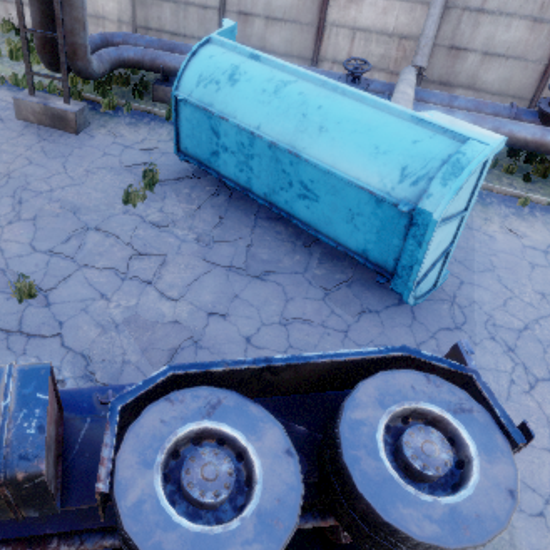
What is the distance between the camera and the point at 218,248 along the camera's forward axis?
381 inches

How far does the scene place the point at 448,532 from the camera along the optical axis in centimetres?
372

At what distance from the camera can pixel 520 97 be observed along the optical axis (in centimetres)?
1482

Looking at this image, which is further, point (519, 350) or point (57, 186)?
point (57, 186)

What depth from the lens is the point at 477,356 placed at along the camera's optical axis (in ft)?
28.6

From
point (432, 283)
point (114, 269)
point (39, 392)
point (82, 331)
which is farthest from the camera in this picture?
point (432, 283)

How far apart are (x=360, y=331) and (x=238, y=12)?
35.3 ft

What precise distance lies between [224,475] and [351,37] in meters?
13.9

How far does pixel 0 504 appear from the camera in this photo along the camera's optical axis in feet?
11.1

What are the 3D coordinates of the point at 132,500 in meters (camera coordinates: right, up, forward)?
(-0.92, -1.43, 3.39)

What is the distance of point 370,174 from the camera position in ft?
26.7

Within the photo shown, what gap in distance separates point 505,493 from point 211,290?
564 cm

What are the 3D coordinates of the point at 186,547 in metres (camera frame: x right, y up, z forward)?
(-0.56, -1.65, 3.31)

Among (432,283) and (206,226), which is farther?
(206,226)

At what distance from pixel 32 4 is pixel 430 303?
10.5 metres

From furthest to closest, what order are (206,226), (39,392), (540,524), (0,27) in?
(0,27)
(206,226)
(540,524)
(39,392)

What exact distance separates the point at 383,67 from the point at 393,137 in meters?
7.95

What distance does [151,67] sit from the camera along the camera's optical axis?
13472 mm

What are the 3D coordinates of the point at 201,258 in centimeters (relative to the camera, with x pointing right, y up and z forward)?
(-134, 31, 940)

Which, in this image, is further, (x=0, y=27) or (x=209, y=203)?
(x=0, y=27)

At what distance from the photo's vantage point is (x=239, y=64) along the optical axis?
9610 mm

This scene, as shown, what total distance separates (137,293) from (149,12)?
36.1ft

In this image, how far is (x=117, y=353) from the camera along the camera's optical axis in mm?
7588
